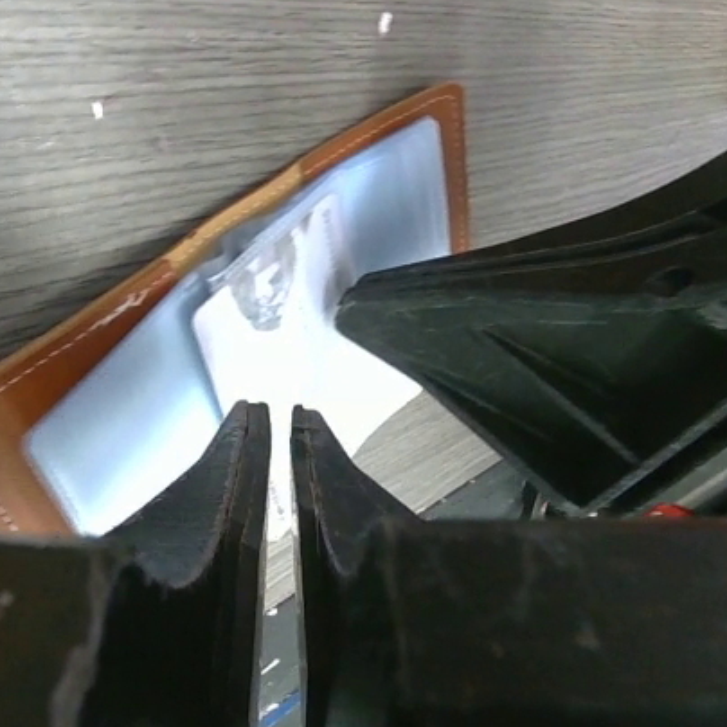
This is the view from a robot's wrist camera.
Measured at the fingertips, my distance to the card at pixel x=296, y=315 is 4 centimetres.
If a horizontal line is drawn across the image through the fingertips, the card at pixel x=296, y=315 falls above it.
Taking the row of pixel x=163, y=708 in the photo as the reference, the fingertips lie above it.
